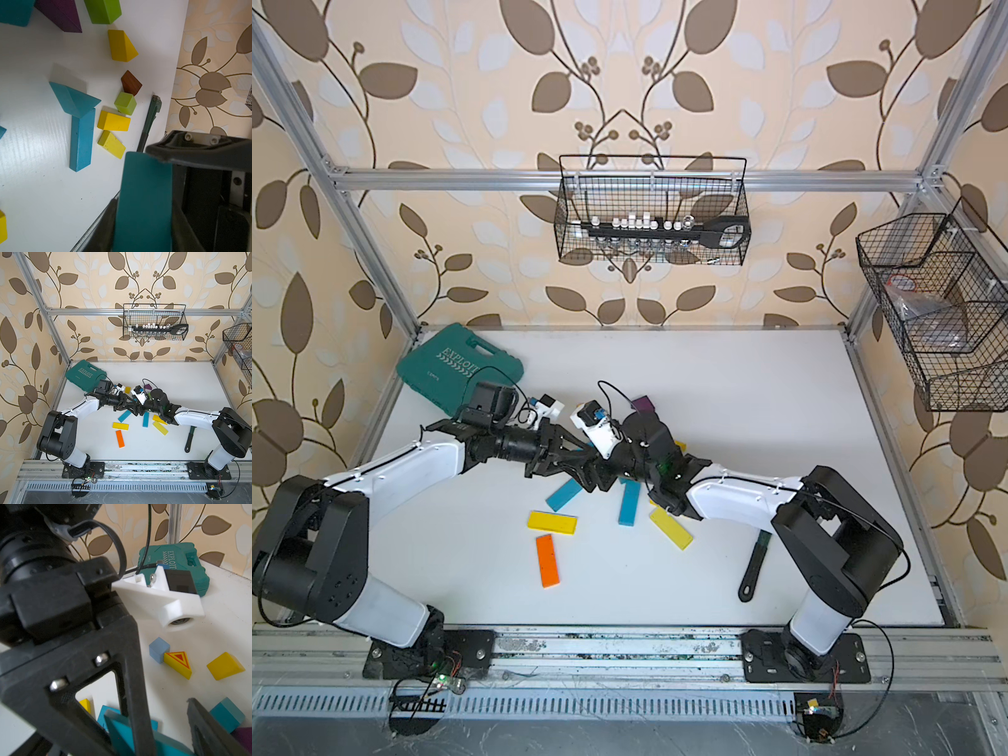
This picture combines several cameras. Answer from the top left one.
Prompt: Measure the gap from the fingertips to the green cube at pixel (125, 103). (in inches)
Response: ~7.8 inches

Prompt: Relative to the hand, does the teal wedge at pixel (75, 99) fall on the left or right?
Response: left

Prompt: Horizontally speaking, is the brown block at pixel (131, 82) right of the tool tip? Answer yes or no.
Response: no

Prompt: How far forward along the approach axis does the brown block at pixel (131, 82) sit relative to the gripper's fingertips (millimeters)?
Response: ~227 millimeters

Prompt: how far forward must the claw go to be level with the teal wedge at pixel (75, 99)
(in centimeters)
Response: ~9.2 centimeters

